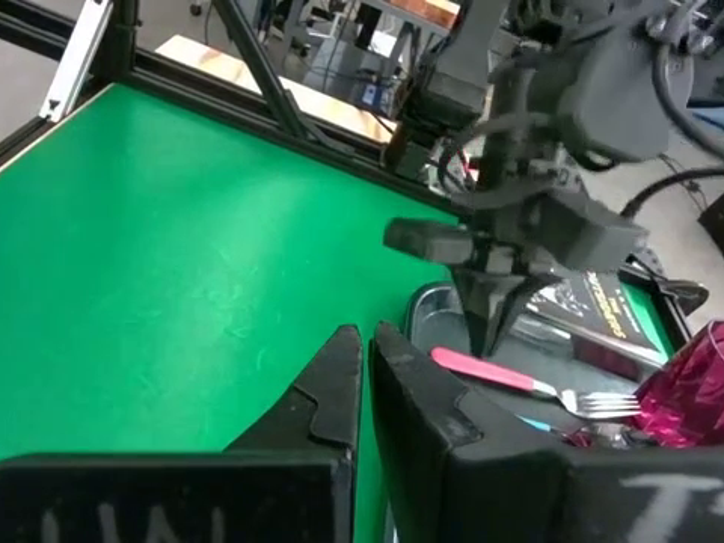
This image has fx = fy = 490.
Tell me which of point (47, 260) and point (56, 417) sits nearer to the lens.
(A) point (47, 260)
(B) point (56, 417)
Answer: (B) point (56, 417)
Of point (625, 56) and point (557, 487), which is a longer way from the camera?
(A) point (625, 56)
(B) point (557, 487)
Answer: (A) point (625, 56)
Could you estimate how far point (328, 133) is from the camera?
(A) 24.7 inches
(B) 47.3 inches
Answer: (A) 24.7 inches
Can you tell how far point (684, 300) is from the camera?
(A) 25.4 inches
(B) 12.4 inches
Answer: (A) 25.4 inches
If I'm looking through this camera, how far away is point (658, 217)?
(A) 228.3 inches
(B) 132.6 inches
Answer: (B) 132.6 inches
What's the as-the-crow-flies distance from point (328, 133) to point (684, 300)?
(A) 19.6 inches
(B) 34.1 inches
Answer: (A) 19.6 inches
